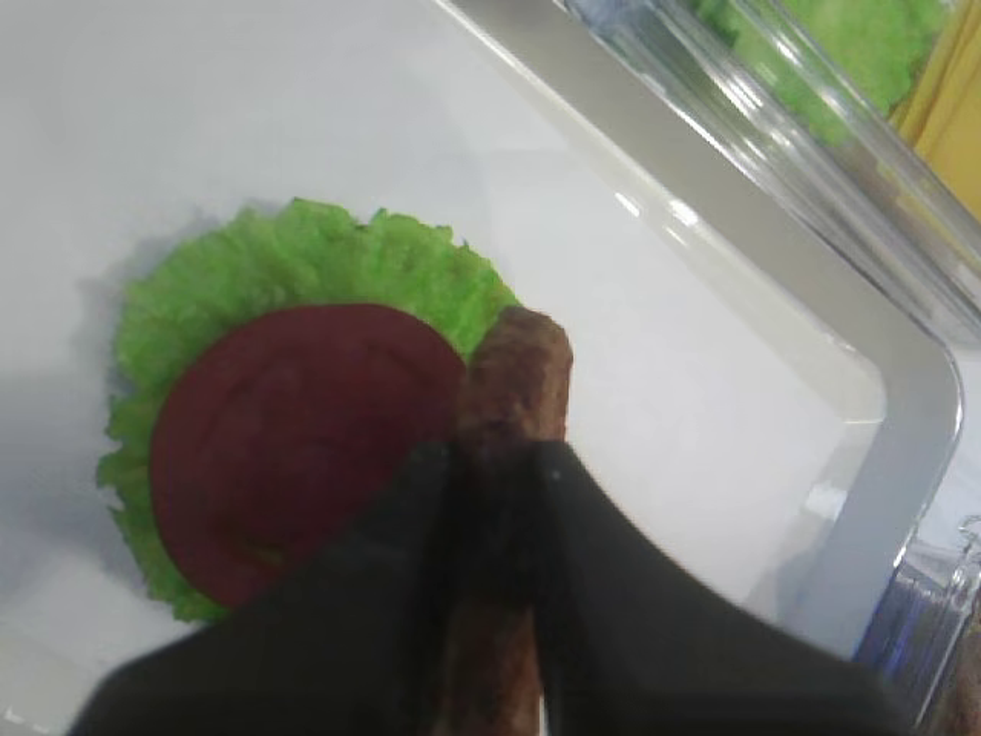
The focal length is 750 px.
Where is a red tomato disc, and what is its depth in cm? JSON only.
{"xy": [295, 420], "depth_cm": 18.4}
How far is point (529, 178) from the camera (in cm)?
23.7
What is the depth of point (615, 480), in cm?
25.0
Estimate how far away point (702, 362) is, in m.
0.262
